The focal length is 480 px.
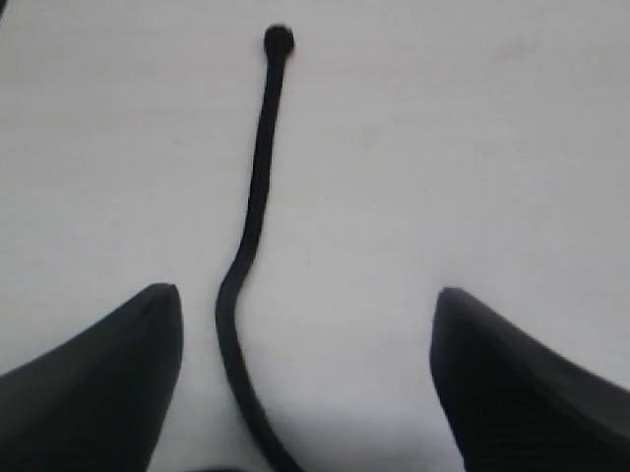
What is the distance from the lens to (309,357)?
0.564ft

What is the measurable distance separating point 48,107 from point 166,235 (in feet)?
0.286

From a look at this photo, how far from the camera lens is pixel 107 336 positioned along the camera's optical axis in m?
0.087

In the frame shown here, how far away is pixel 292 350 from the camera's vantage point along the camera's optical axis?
17.3cm

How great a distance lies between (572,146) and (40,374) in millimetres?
207

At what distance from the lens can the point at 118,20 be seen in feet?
0.789

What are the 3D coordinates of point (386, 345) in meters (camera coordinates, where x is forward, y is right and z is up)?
(0.173, 0.026, -0.047)

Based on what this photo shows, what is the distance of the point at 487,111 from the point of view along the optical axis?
0.214m

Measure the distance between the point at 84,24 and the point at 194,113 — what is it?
0.080 m

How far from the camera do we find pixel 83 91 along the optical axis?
0.223 m

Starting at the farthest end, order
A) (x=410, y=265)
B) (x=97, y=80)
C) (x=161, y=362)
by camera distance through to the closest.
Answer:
(x=97, y=80) → (x=410, y=265) → (x=161, y=362)

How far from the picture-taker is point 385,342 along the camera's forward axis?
174 millimetres

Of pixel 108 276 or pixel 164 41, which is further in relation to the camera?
pixel 164 41

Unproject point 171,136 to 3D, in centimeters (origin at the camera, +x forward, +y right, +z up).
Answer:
(21.2, -6.2, 3.4)

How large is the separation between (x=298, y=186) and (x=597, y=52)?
0.154 meters

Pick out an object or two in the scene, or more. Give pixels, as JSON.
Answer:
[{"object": "cord", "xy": [251, 217]}]

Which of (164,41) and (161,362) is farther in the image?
(164,41)

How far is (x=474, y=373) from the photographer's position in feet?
0.310
